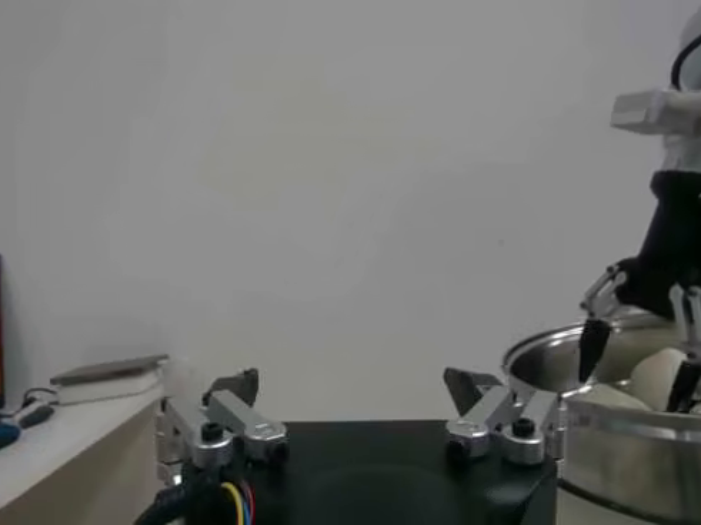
Report the depth value at the surface at x=623, y=73.
Answer: 0.633 metres
Which is closer to the camera if you compare the surface at x=176, y=137 and the surface at x=678, y=458?
Answer: the surface at x=678, y=458
how far past the surface at x=688, y=241 is the surface at x=159, y=274, depth-wise
Answer: 0.324 metres
Are the camera and the surface at x=120, y=203 separated by more than 1 metre? Return a boolean.
Answer: false
What's the distance to the surface at x=152, y=183 from the camera position?
Answer: 0.685 metres
